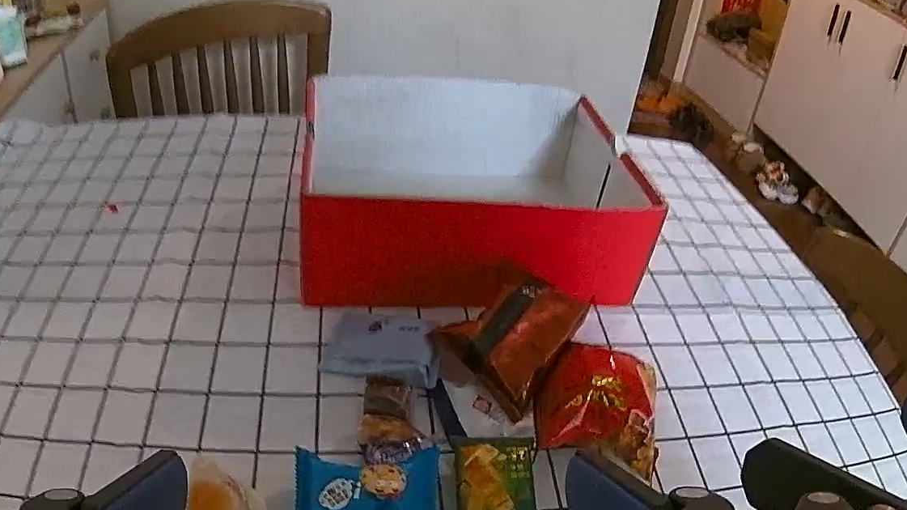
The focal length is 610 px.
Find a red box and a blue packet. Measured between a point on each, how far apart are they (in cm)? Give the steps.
Red box: at (381, 211), depth ≈ 40.9 cm
Blue packet: at (341, 504), depth ≈ 31.7 cm
Gap in the image plane ≈ 17.4 cm
Depth gap = 40.9 - 31.7 = 9.2 cm
Straight-line distance = sqrt(gap in the image plane^2 + depth gap^2) = sqrt(17.4^2 + 9.2^2) = 19.7 cm
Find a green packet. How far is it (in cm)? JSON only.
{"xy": [493, 471], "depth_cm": 34.9}
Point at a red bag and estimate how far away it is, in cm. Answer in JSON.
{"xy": [596, 398], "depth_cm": 35.0}
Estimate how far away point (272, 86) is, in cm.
116.9
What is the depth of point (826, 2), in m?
1.687
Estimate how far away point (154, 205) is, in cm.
56.7
